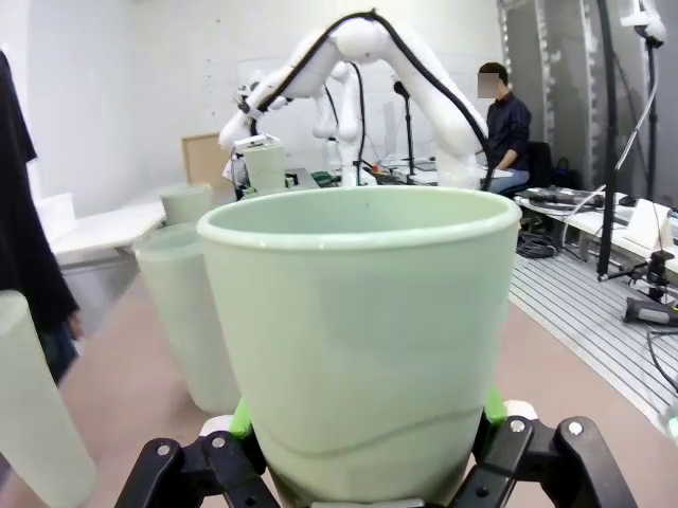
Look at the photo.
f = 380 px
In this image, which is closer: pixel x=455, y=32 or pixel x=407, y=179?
pixel x=407, y=179
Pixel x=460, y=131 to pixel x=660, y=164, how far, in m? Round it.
2.4
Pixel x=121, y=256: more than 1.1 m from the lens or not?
yes
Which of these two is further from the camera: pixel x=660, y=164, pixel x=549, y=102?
pixel x=549, y=102
